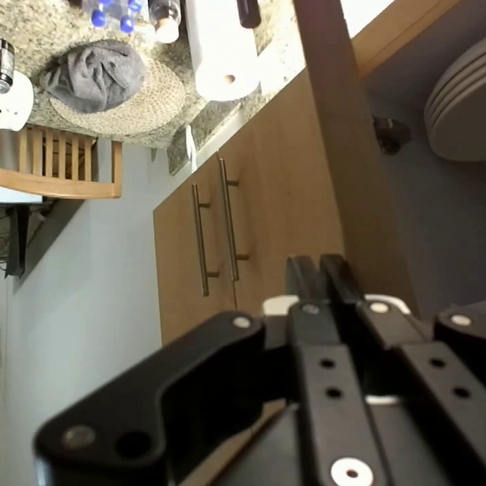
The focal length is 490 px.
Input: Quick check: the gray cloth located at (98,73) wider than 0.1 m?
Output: yes
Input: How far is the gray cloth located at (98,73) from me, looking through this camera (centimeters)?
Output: 124.4 cm
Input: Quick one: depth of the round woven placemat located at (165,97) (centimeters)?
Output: 144.5 cm
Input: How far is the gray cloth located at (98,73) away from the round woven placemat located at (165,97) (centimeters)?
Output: 24.4 cm
